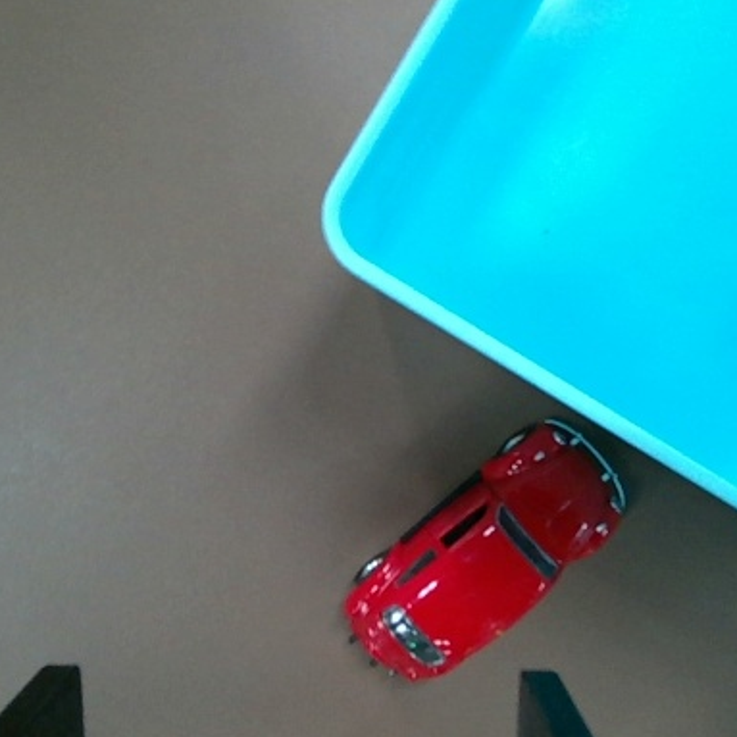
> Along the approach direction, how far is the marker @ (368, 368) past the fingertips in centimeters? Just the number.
Can't see any marker.
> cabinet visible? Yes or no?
No.
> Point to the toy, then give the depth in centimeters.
(489, 572), 25.0 centimeters
